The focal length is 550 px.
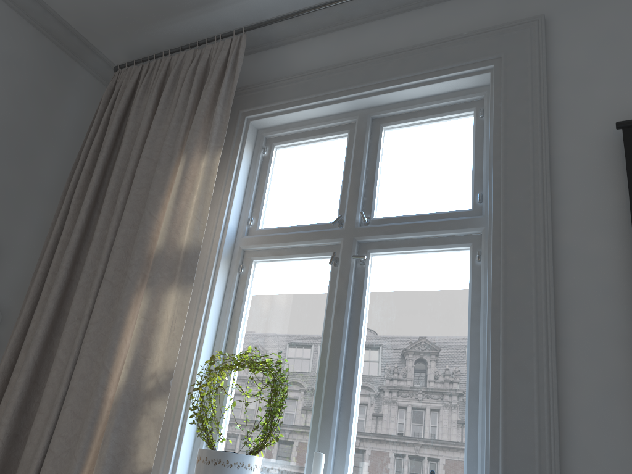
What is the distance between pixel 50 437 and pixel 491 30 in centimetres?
213

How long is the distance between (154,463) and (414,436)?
3.03 feet

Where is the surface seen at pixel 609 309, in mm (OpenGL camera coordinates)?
(798, -170, -1487)

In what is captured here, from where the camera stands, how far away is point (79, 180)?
95.6 inches

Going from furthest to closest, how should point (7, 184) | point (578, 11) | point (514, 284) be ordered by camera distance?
1. point (7, 184)
2. point (578, 11)
3. point (514, 284)

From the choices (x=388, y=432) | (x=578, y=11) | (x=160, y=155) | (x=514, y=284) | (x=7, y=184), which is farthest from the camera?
(x=7, y=184)

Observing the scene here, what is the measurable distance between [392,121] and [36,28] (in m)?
1.82

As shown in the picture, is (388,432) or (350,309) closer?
(388,432)

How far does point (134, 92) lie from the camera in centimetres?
261

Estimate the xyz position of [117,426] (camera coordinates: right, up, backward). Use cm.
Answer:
(-64, -58, -176)

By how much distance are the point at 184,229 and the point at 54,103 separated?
1244 millimetres

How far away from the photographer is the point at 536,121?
70.5 inches

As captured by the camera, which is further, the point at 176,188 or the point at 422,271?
the point at 176,188

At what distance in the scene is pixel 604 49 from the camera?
1.80 metres

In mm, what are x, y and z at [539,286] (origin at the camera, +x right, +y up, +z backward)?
(643, -114, -1576)

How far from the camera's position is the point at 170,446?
1.94 meters

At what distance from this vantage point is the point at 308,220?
224 cm

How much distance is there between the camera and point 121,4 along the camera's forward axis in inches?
100

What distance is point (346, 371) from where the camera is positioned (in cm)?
187

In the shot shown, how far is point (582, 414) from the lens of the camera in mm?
1419

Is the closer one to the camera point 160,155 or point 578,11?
point 578,11

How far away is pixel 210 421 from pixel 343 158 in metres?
1.16

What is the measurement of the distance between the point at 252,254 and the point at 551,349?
122cm
